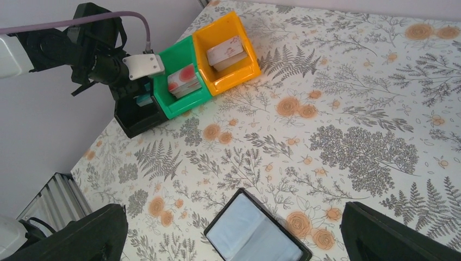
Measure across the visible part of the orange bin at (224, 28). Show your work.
Physical span ≈ 12.2 cm
Edge pixels: (197, 65), (249, 41)
Span in the image = √((249 - 197)² + (65 - 41)²) = 57 px
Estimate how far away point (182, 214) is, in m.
0.454
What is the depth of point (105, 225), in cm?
8.2
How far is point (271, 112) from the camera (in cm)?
47.4
